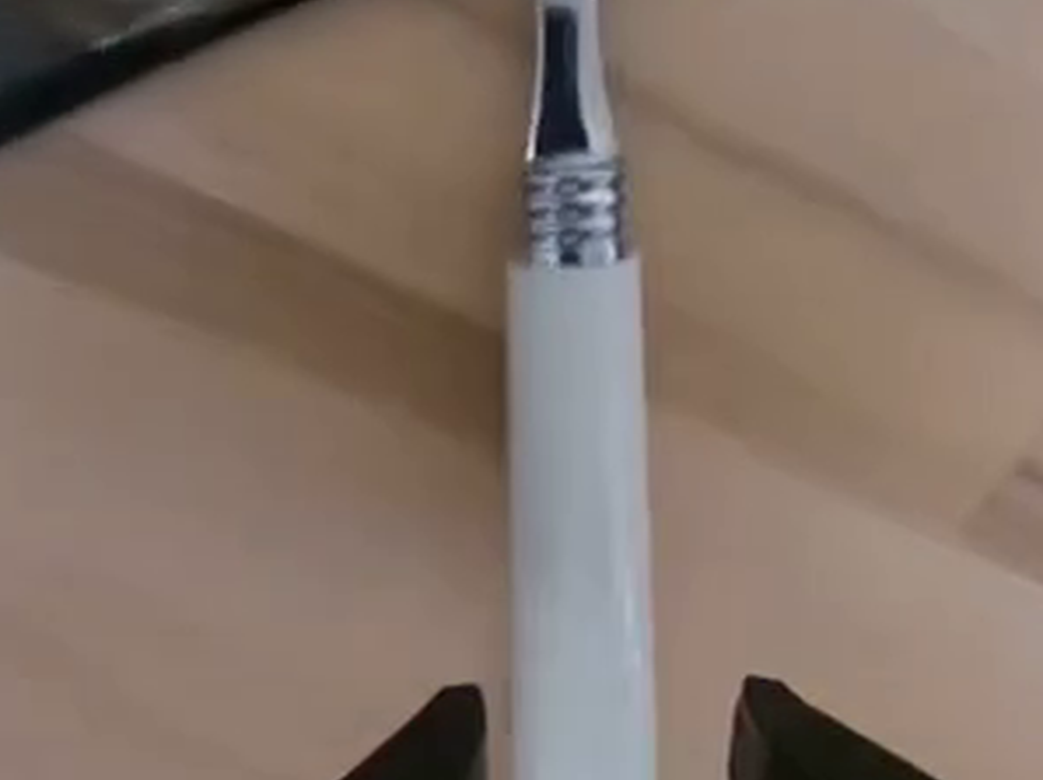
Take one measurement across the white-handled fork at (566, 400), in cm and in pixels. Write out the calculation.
Real span ≈ 1.5 cm
Endpoints: (505, 402), (645, 399)
Span in pixels = sqrt((645 - 505)^2 + (402 - 399)^2) = 140 px
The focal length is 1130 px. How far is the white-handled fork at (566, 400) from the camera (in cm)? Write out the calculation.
Depth = focal length * real span / span in pixels = 1130 * 1.5 / 140 = 12.1 cm
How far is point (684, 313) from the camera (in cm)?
12.0
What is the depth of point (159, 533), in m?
0.129
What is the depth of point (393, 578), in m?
0.132
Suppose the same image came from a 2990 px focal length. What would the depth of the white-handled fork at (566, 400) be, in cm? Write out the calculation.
Depth = focal length * real span / span in pixels = 2990 * 1.5 / 140 = 32.0 cm
